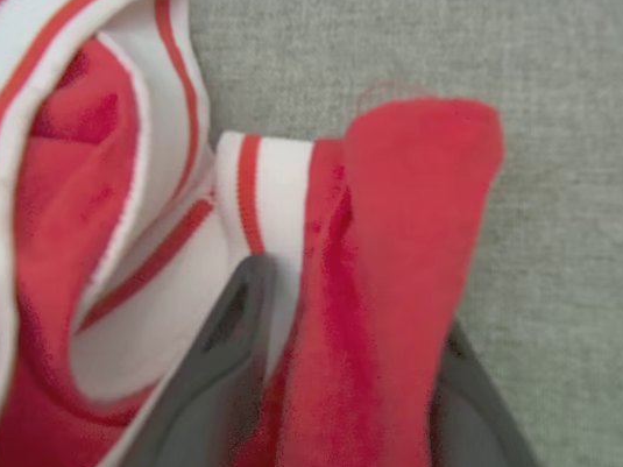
distance from camera to the point at [4, 198] (mm): 97
dist the point at [4, 198] to the point at [294, 35] (mm): 66
the point at [30, 183] range from camera (mm): 100
